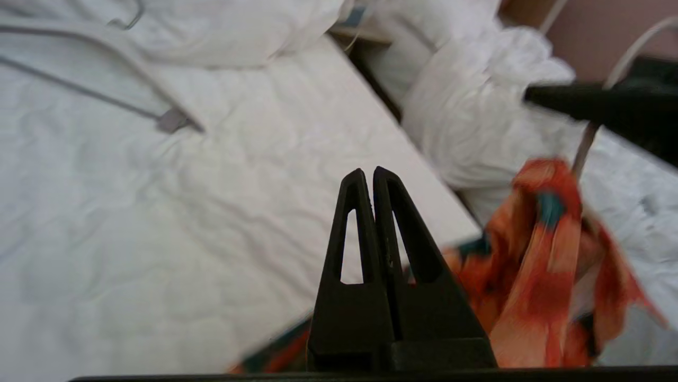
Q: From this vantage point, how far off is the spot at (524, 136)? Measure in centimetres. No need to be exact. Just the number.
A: 112
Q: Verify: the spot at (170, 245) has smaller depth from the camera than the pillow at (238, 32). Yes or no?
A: yes
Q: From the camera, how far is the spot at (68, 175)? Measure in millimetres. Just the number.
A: 470
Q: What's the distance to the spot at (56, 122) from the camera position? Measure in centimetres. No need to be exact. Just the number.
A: 52
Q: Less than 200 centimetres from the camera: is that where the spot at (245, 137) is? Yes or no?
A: yes
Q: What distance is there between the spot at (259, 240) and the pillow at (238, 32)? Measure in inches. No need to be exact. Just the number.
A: 20
